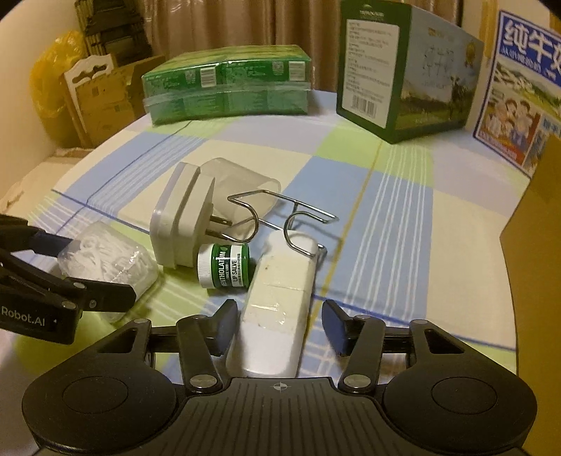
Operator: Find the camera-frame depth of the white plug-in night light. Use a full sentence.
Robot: Along the camera's viewing axis, the white plug-in night light is 14.9 centimetres out.
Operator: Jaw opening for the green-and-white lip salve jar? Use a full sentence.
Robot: The green-and-white lip salve jar has a width of 3.3 centimetres.
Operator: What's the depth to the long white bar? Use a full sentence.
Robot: The camera sees the long white bar at a depth of 15.1 centimetres.
